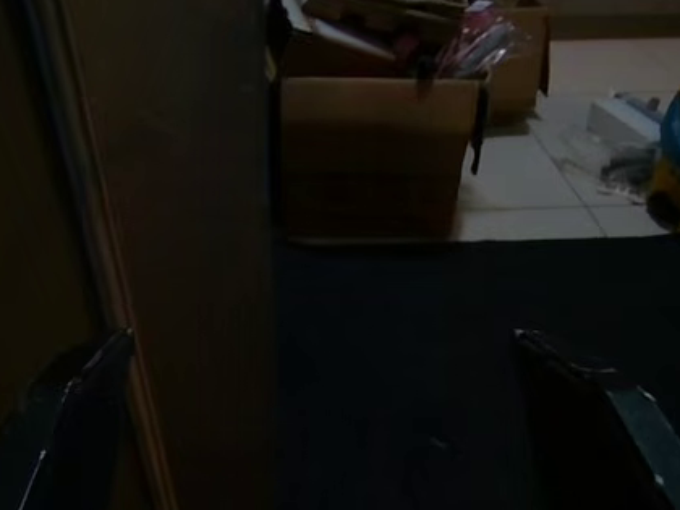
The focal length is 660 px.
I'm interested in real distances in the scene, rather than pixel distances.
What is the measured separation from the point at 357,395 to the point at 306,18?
60.1 cm

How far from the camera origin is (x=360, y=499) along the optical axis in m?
0.864

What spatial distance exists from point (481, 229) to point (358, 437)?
1.756 ft

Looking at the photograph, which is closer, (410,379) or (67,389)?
(67,389)

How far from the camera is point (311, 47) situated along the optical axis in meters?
1.069

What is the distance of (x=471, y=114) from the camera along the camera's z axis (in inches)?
43.17

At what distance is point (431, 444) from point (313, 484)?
17.8 cm

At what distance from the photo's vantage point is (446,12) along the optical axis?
111.9cm

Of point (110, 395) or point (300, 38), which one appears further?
point (300, 38)

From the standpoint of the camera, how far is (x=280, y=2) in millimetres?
1083

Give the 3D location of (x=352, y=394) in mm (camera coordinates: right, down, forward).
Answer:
(17, 207, 980)

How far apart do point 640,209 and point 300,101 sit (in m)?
0.743

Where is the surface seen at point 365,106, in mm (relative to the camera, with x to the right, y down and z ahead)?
(39, -240, 1078)

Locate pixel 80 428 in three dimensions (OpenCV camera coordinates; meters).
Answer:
(-0.032, 0.022, 0.080)

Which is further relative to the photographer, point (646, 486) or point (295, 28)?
point (295, 28)

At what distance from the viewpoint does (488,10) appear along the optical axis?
116.8 centimetres

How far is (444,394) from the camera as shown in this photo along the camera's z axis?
99.0cm

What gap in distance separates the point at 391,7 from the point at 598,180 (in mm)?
620

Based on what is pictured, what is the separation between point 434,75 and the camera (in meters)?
1.104

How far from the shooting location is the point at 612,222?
1.328 meters

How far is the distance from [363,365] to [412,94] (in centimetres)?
43.8
